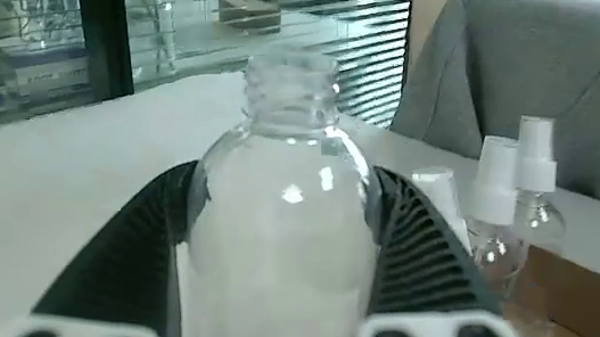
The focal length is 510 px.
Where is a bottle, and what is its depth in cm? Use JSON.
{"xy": [286, 191], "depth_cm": 11.0}
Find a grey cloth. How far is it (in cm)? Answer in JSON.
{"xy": [510, 50], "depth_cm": 52.6}
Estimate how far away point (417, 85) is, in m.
0.64
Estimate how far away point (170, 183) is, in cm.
12.2
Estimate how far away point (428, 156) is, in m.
0.61
